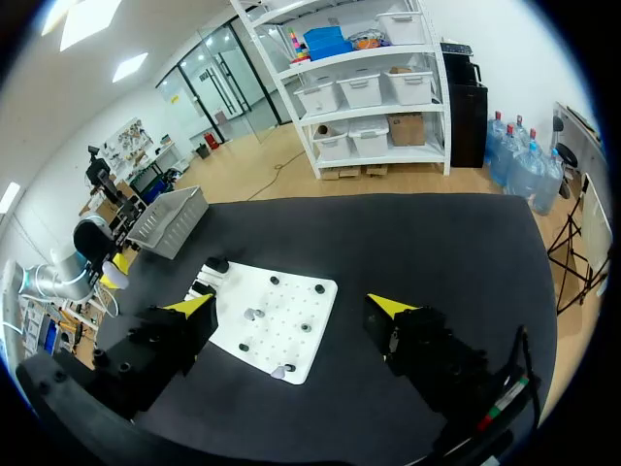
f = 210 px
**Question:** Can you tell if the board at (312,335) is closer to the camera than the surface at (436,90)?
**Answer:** Yes

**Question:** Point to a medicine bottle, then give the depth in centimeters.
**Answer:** Not visible

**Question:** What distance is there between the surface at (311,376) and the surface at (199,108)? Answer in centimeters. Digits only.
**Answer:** 491.1

